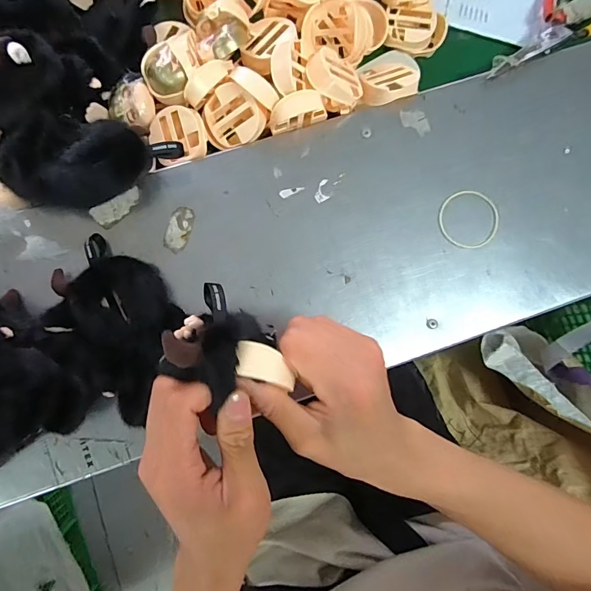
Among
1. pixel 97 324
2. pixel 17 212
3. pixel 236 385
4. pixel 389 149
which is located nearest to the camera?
pixel 236 385

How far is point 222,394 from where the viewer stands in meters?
0.231

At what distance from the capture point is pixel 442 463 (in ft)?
1.010

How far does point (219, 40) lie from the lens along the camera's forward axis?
34.5 cm

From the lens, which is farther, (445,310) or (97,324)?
(445,310)

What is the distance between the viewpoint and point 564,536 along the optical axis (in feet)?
1.073

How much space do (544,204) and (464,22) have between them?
0.226 meters

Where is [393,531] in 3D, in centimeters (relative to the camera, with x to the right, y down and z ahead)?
(9.9, 24.6, 44.3)

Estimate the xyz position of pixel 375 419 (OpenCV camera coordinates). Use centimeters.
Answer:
(4.5, 7.3, 24.6)

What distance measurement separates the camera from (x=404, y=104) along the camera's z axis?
0.401m

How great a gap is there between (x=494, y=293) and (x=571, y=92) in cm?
22.4

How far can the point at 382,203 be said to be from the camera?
0.387m

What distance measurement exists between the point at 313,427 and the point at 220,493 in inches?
2.63

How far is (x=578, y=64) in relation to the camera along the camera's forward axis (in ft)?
1.424

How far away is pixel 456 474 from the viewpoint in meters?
0.309

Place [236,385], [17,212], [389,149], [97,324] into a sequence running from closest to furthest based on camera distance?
[236,385]
[97,324]
[17,212]
[389,149]

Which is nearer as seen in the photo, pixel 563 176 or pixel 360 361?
pixel 360 361

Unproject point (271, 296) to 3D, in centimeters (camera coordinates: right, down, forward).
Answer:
(-2.3, 0.1, 36.1)

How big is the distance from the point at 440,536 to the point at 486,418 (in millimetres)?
309

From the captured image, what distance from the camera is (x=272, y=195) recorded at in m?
0.372

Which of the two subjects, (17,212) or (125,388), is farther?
(17,212)

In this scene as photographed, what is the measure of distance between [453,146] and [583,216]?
13.9cm

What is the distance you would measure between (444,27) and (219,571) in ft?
1.715
